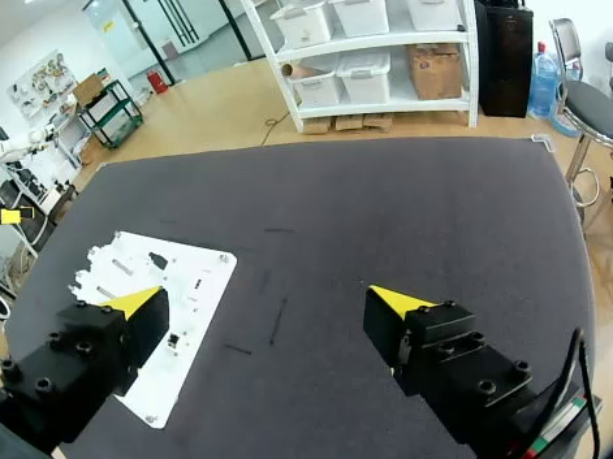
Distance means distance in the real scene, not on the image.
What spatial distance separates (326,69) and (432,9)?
27.23 inches

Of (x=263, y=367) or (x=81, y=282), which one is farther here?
(x=81, y=282)

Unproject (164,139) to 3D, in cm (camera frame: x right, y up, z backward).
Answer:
(-129.9, 80.8, -219.7)

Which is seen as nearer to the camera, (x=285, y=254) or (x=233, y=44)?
(x=285, y=254)

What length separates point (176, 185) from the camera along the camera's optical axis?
508mm

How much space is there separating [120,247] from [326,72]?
1.342 metres

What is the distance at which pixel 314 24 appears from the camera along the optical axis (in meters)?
1.045

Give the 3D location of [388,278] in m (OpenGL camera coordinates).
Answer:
(0.089, -0.055, -0.287)

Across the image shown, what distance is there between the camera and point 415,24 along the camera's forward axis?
0.933 meters

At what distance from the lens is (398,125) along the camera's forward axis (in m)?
1.397

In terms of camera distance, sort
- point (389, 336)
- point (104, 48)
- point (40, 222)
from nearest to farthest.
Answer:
point (389, 336)
point (40, 222)
point (104, 48)

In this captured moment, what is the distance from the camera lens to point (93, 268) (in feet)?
1.297

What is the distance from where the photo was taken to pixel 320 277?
0.312 metres

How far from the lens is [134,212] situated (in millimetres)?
502

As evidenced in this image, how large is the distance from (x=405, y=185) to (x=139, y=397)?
1.476ft

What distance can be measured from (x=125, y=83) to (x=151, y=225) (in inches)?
160.26

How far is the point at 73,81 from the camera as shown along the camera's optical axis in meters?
2.228

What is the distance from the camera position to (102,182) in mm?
655

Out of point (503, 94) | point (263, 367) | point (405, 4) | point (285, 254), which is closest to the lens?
point (263, 367)

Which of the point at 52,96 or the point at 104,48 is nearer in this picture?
the point at 52,96

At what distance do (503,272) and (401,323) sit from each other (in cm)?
24.3

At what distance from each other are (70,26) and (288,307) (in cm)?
448.1

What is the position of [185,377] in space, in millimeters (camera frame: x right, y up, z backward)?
(-136, -181, -270)
